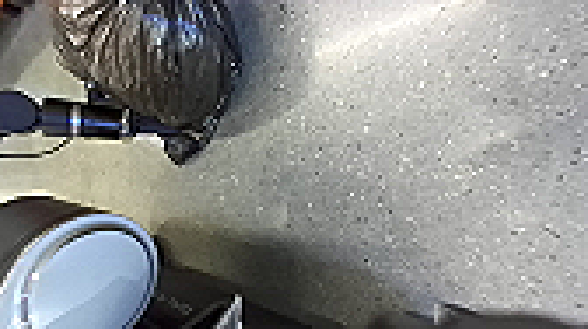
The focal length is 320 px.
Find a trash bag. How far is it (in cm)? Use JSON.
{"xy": [152, 47], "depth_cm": 40.0}
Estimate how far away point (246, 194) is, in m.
0.533
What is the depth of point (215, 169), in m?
0.573
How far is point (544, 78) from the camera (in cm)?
29.4
